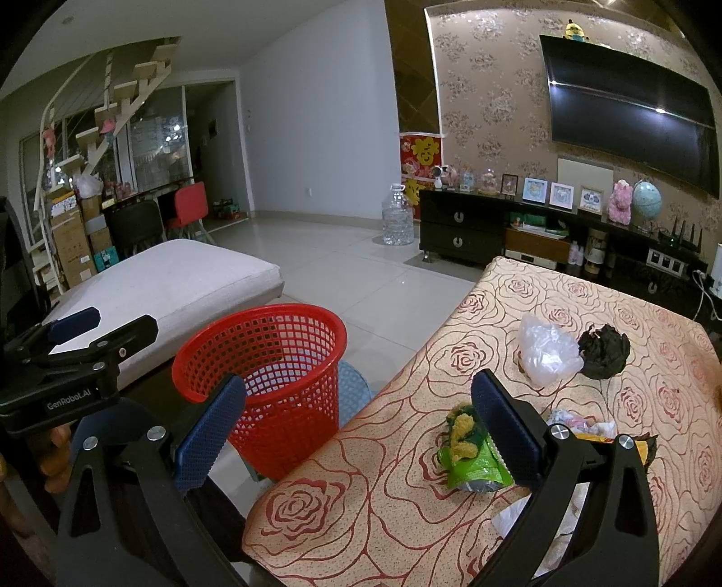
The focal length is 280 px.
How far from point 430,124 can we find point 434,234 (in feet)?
2.728

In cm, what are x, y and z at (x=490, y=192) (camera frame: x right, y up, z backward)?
(68.6, 54.7, -126.5)

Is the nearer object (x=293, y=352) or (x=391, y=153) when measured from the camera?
(x=293, y=352)

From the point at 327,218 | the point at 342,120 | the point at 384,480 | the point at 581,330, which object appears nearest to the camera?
the point at 384,480

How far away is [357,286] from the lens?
1444 millimetres

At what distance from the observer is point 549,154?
3.916 ft

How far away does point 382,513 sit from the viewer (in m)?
0.180

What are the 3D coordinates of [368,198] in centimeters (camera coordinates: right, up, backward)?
(8.8, 83.8, -225.5)

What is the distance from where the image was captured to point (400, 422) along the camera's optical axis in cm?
26.6

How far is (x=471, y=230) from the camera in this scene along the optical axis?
135.6 cm

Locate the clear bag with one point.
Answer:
(546,350)

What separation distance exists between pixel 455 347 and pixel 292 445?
9.56 inches

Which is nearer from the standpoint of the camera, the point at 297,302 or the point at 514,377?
the point at 514,377

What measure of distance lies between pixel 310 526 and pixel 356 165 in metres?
2.408

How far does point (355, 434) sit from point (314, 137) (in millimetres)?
2699

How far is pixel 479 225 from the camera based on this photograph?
1.317 metres

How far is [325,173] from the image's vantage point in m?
2.440

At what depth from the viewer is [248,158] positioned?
3149 millimetres
